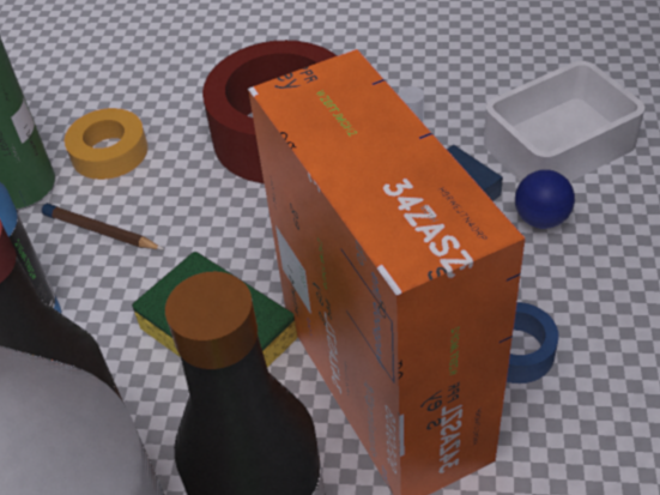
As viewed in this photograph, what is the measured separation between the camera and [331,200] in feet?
1.352

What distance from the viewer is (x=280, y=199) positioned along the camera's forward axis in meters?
0.496

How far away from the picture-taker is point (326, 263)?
0.459m

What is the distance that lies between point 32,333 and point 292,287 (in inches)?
7.67

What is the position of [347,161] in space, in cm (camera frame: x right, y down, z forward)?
(0.8, -3.9, 42.8)

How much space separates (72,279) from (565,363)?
0.331 m

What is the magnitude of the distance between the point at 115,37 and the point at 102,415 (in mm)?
608

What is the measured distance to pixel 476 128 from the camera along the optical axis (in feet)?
2.356

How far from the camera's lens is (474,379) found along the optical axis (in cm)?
45.4

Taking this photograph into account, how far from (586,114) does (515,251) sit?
35.7cm

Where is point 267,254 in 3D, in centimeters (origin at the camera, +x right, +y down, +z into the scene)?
(-4.3, 0.5, 64.8)

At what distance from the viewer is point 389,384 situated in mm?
437

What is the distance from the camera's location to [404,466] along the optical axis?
483mm

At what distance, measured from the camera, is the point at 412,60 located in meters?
0.778

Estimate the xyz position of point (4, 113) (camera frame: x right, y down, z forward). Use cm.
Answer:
(-21.7, -9.0, 63.1)

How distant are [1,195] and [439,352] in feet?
0.903

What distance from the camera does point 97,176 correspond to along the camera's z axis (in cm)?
70.7
